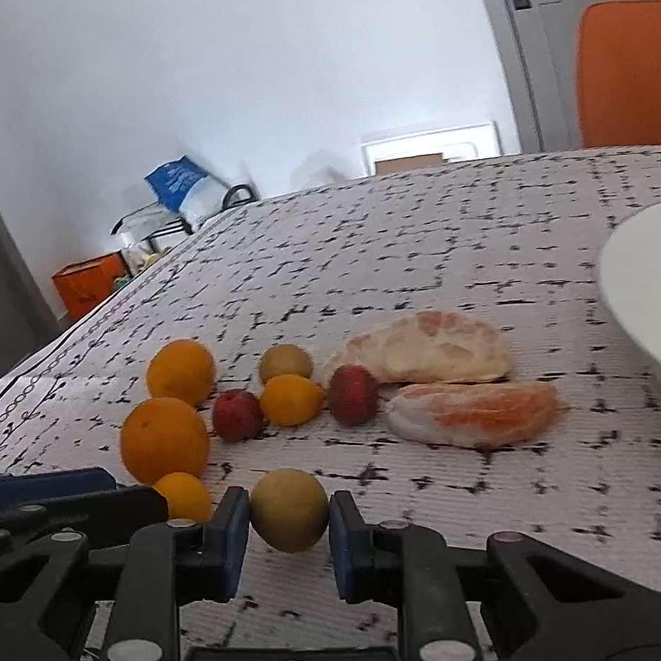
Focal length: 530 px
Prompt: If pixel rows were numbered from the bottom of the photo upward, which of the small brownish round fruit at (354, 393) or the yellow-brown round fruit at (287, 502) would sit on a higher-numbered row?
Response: The small brownish round fruit

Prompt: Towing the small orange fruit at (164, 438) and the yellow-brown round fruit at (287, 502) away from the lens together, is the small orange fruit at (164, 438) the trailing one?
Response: No

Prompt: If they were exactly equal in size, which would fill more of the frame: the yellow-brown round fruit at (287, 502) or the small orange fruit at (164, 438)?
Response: The yellow-brown round fruit

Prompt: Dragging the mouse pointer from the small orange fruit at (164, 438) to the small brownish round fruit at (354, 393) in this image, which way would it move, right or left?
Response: Right

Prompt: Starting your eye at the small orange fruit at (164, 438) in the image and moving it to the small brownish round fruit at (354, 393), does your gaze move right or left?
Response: Right

